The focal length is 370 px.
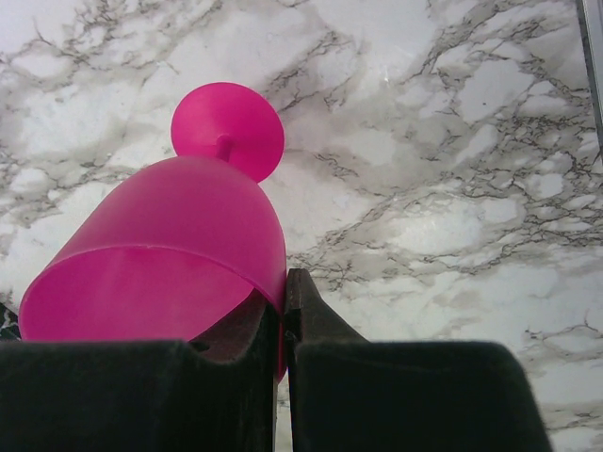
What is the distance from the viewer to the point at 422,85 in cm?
29.9

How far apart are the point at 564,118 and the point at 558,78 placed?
1.25 inches

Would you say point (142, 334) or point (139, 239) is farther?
point (142, 334)

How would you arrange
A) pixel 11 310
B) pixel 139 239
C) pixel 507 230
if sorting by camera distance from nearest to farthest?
pixel 139 239, pixel 507 230, pixel 11 310

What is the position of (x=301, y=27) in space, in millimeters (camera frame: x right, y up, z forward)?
(-1, 160, 294)

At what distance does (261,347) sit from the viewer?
0.237 ft

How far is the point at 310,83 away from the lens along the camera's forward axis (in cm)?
30.7

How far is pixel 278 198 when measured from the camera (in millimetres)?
341

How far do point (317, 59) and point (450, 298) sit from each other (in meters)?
0.25

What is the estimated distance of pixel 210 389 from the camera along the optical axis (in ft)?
0.14

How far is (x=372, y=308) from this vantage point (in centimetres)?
36.8

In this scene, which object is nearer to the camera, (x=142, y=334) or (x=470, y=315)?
(x=142, y=334)

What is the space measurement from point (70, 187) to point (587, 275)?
1.625 feet

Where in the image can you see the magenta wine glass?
[171,245]

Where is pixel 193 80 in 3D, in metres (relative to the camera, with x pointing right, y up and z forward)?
(-0.094, 0.126, 0.315)

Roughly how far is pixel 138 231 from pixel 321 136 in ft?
0.79

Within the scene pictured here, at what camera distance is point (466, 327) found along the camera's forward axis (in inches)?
14.34

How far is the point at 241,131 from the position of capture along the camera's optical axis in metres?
0.24
